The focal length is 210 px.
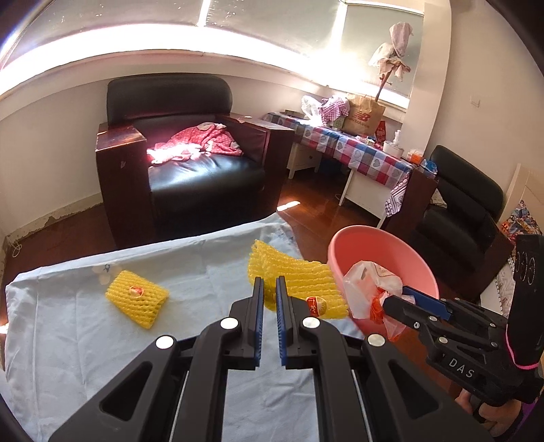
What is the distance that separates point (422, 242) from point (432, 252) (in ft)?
0.351

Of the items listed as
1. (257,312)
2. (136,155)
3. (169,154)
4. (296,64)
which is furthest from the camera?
(296,64)

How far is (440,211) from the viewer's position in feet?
3.385

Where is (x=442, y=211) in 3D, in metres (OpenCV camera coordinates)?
(1.154, -0.132, 1.050)

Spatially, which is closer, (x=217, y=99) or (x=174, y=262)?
(x=174, y=262)

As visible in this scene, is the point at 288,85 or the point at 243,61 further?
the point at 288,85

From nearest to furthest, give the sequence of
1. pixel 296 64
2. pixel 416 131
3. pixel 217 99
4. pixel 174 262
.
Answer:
pixel 174 262 < pixel 217 99 < pixel 416 131 < pixel 296 64

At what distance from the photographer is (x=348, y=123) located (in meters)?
1.531

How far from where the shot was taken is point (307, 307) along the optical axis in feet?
0.298

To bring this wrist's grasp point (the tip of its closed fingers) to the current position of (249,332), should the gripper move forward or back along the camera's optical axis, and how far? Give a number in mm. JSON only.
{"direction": "back", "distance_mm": 57}

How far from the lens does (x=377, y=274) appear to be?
0.167 meters

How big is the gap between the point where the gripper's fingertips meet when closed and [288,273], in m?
0.022

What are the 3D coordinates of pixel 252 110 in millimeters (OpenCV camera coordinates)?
(-149, -1007, 1548)

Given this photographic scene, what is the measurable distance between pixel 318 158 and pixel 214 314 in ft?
6.465

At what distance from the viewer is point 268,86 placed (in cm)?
147.0

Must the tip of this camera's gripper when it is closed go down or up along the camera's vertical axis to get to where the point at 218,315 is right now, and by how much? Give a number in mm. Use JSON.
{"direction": "down", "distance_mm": 68}

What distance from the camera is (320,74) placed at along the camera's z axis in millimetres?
1693

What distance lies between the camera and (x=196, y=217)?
33.71 inches

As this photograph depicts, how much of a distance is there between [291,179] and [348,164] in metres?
0.576

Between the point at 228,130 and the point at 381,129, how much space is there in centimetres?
143.6

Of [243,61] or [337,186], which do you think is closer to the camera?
[243,61]

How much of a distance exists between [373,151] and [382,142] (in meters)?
0.494

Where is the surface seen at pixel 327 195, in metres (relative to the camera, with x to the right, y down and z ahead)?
(0.474, -0.292, 1.676)

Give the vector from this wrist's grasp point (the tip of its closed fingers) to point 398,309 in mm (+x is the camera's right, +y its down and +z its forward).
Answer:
(105, 30, 10)

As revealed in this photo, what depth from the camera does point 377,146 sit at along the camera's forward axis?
1330 millimetres

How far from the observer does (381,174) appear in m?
1.212

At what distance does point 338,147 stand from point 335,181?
643 mm
